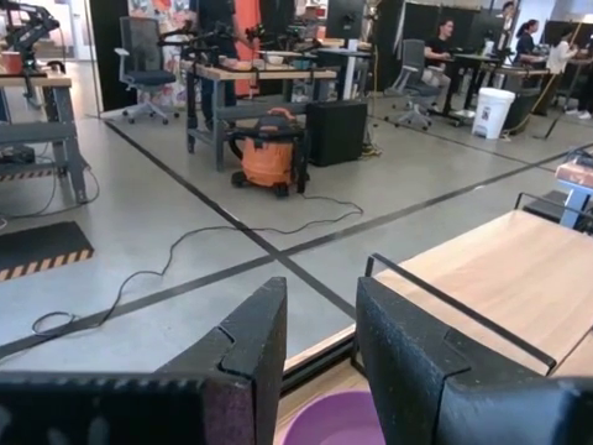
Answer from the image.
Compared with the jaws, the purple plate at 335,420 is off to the right.
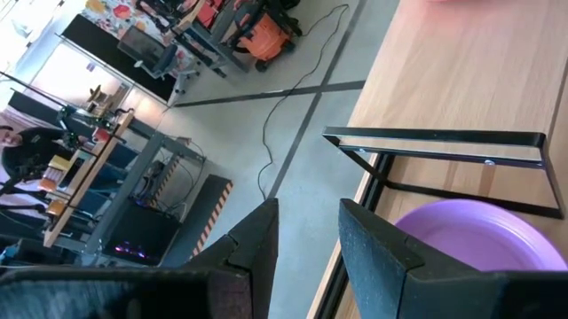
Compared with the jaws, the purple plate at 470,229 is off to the right.
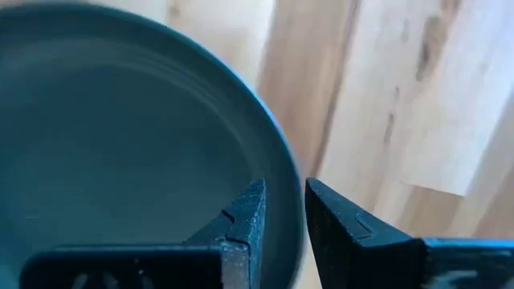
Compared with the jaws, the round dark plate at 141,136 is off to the left.
